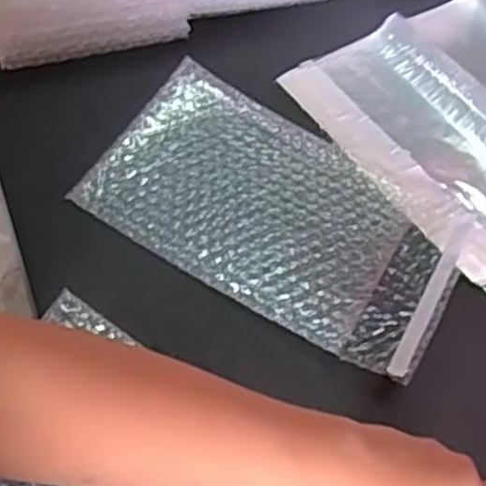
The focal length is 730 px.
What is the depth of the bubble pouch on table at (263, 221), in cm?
61.3
